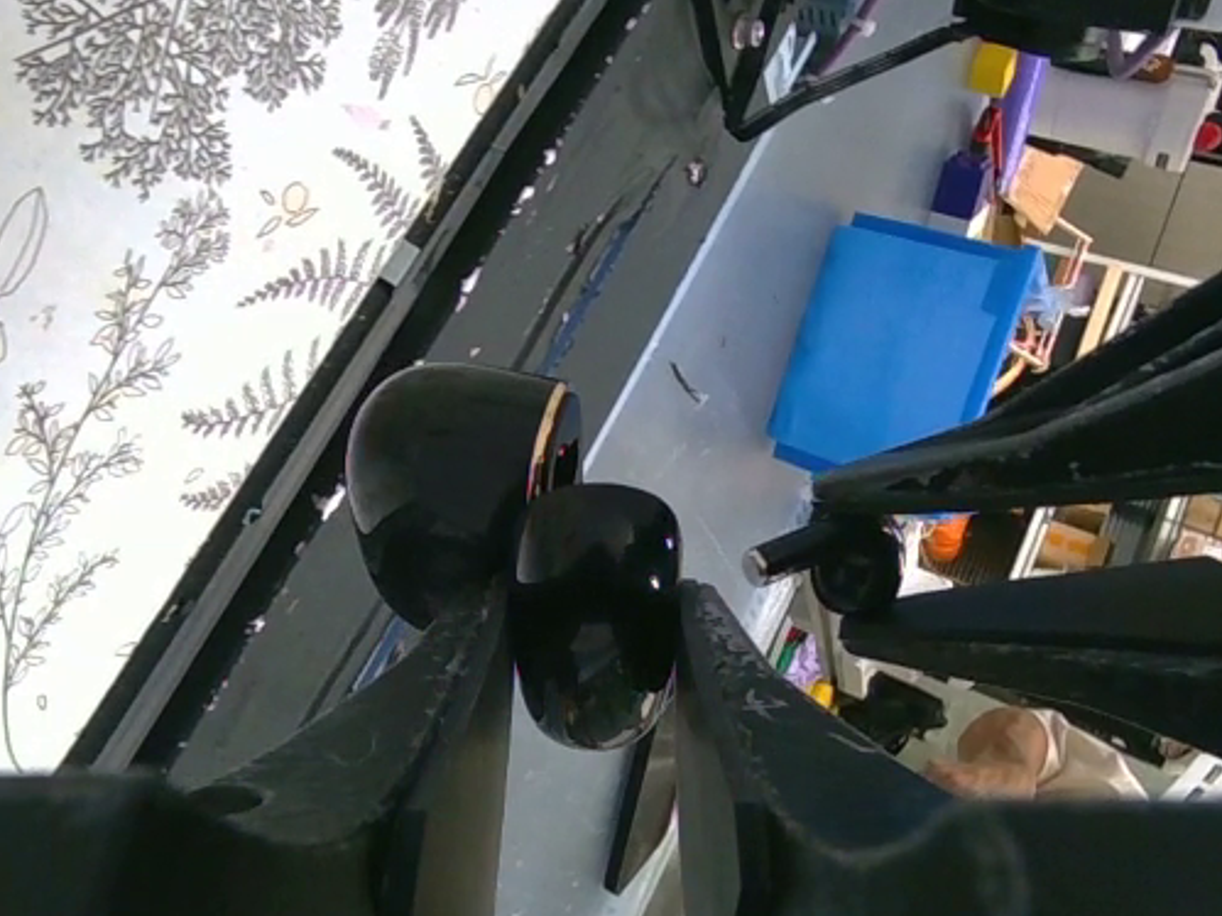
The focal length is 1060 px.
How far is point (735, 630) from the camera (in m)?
0.12
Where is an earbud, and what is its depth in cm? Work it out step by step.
Position in the image: (596, 569)
Endpoints: (510, 617), (677, 617)
Size in the image = 677 - 510 = 167 px
True size ~ 2.1 cm
Distance from the camera = focal length * true size / size in the image = 1060 * 2.1 / 167 = 13.3 cm
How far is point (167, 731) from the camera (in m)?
0.27
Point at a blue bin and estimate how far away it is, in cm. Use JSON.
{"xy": [922, 290], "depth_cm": 57.8}
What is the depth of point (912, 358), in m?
0.58
